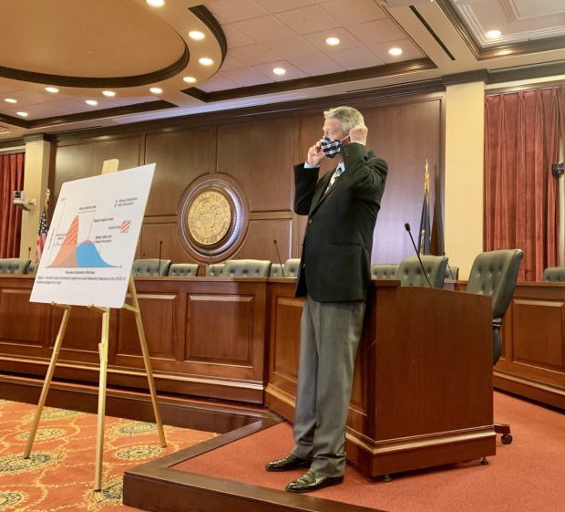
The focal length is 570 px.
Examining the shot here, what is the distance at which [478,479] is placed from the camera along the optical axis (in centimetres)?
209

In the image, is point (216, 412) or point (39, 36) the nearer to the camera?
point (216, 412)

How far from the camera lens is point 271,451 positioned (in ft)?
7.97

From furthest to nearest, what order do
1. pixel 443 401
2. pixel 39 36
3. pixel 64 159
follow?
pixel 64 159, pixel 39 36, pixel 443 401

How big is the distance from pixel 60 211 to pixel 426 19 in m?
3.86

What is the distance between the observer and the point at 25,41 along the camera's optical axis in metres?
6.02

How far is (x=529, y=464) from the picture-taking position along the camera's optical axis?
7.58 feet

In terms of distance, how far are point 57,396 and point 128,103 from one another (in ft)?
17.2

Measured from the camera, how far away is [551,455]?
96.4 inches

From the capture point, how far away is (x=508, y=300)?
8.84ft

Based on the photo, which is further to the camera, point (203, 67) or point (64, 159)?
point (64, 159)

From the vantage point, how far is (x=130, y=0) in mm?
5047

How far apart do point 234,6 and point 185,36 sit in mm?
611

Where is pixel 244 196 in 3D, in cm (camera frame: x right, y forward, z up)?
(-51, 769, 80)

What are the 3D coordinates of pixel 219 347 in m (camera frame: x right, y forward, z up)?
(-0.39, 3.48, -0.56)

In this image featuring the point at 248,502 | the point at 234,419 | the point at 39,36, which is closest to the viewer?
the point at 248,502

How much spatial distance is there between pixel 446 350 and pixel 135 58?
5359 millimetres

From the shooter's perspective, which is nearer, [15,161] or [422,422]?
[422,422]

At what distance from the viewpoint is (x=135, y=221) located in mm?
2363

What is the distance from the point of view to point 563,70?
595 centimetres

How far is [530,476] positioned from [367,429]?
2.13 ft

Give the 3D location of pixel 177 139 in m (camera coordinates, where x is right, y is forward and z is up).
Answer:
(-1.53, 8.29, 1.70)

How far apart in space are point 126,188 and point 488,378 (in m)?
1.74
